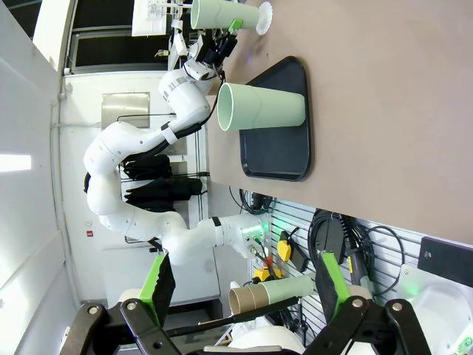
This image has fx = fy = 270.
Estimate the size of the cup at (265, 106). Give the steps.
Real span ≈ 17.0 cm
Endpoints: (217, 106), (304, 106)
Span in pixels = 304 − 217 = 87 px
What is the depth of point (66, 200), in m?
3.575
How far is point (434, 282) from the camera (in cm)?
36.5
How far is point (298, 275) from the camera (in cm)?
83.9
